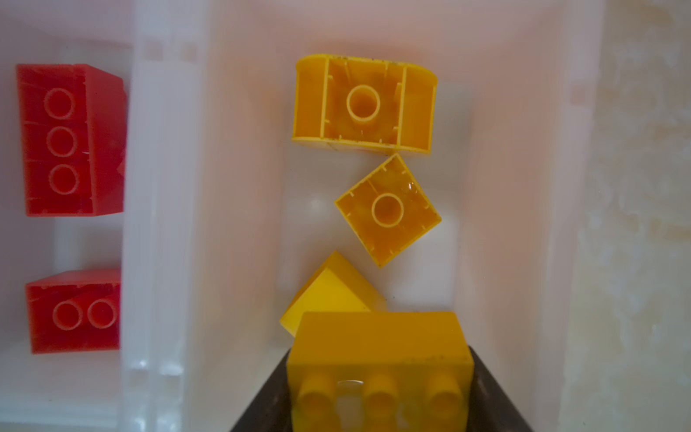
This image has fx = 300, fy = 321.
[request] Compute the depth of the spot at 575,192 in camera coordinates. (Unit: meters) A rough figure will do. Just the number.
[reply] 0.08
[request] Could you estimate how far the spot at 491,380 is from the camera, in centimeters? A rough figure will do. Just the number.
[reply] 8
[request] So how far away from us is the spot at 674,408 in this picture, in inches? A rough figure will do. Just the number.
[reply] 6
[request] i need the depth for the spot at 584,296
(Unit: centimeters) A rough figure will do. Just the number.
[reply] 16
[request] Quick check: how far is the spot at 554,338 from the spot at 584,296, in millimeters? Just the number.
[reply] 104
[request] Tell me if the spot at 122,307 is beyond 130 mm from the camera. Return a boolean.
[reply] false
